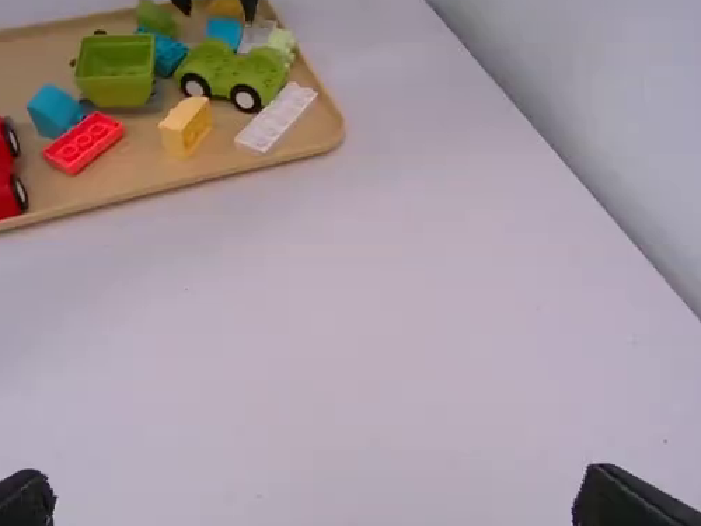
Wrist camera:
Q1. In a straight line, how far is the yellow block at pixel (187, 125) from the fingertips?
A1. 410 mm.

